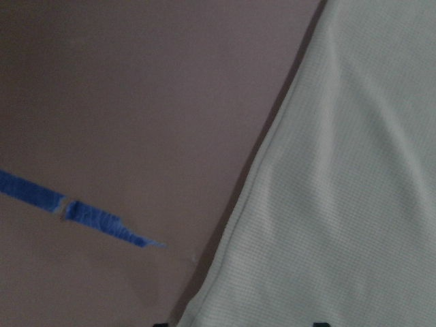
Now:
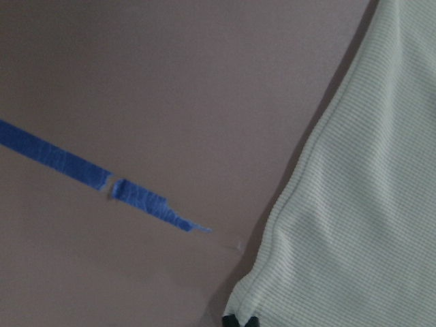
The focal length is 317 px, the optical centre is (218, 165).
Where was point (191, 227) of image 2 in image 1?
[145, 243]
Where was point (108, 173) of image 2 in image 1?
[61, 196]
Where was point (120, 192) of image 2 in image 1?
[74, 213]
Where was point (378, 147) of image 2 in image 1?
[321, 162]
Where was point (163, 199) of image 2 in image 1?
[117, 218]
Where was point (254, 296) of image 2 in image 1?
[208, 309]
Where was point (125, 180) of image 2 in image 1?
[77, 202]
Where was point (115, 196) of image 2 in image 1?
[68, 217]
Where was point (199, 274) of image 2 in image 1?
[154, 290]
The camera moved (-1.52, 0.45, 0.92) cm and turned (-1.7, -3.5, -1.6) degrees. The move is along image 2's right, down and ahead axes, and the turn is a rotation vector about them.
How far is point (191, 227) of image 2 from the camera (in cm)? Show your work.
Match in image 1: (145, 243)
Lens distortion: small
Without the rotation = (145, 243) rotated by (1.7, 3.5, 1.6) degrees = (164, 230)
Disparity in x = 164 - 191 = -27 px
Pixels from centre = 164 - 218 = -54 px
Depth = (focal length * move right - pixels from centre * move ahead) / disparity = (317 * (-1.52) - (-54) * 0.92) / (-27) = (-481.84 - (-49.68)) / (-27) = -432.16 / (-27) = 16.0 cm
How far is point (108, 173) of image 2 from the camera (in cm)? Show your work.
Match in image 1: (61, 196)
Lens distortion: small
Without the rotation = (61, 196) rotated by (1.7, 3.5, 1.6) degrees = (84, 182)
Disparity in x = 84 - 108 = -24 px
Pixels from centre = 84 - 218 = -134 px
Depth = (focal length * move right - pixels from centre * move ahead) / disparity = (317 * (-1.52) - (-134) * 0.92) / (-24) = (-481.84 - (-123.28)) / (-24) = -358.56 / (-24) = 14.9 cm
